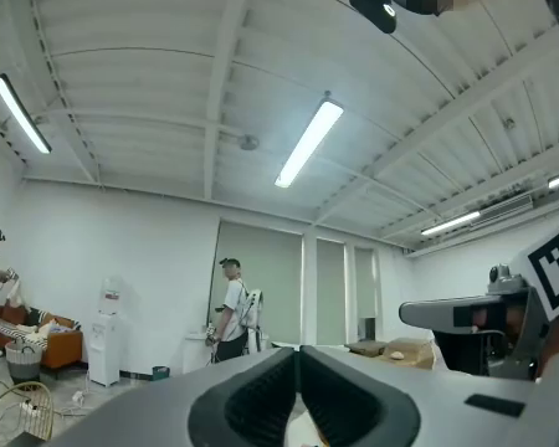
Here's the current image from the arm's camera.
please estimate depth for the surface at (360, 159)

2.17 m

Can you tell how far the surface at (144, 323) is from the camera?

2.03 m

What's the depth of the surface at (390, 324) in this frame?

3.34 m

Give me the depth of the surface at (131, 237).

2.40 m

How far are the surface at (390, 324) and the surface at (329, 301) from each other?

1.72 m

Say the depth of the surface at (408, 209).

3.00 m

